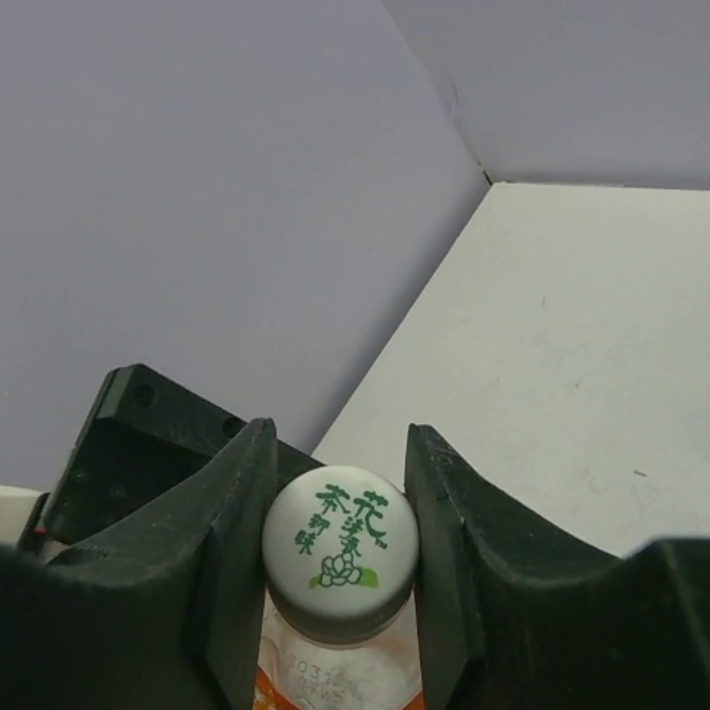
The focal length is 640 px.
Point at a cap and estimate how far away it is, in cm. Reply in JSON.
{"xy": [337, 531], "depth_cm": 11.4}
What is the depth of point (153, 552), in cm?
7.4
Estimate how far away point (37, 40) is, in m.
0.564
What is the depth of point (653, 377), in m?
0.643
